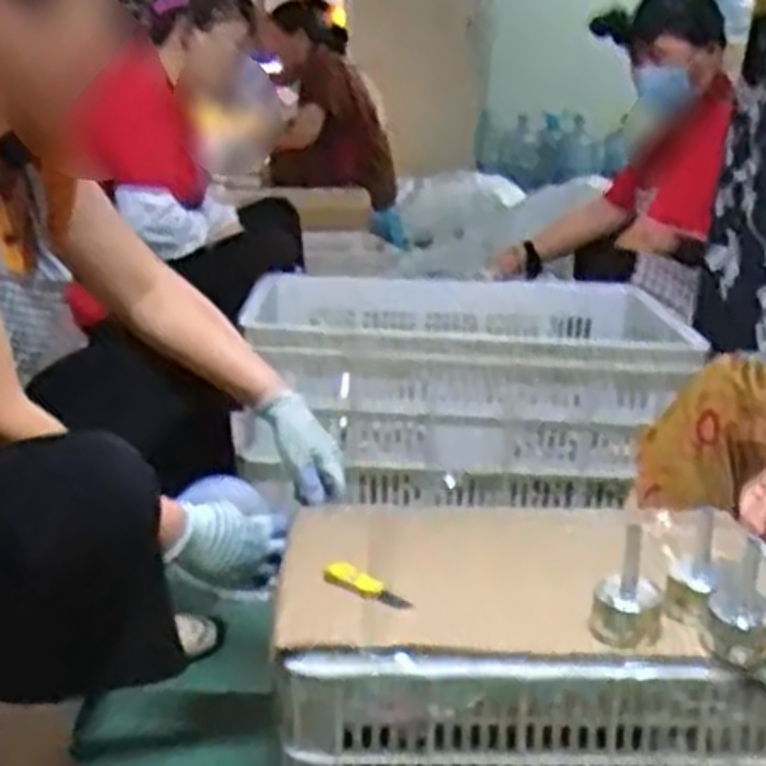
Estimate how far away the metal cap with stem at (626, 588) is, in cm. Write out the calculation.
Edge pixels: (636, 521), (619, 648)
Real span parallel to the image plane ≈ 11.5 cm
Span in pixels = √((636 - 619)² + (648 - 521)²) = 128 px
Focal length ≈ 1140 px
Distance = focal length · real span / span in pixels = 1140 · 11.5 / 128 = 102.4 cm
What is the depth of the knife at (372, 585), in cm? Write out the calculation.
Edge pixels: (324, 567), (411, 604)
Real span parallel to the image plane ≈ 9.1 cm
Span in pixels = √((411 - 324)² + (604 - 567)²) = 95 px
Distance = focal length · real span / span in pixels = 1140 · 9.1 / 95 = 109.2 cm
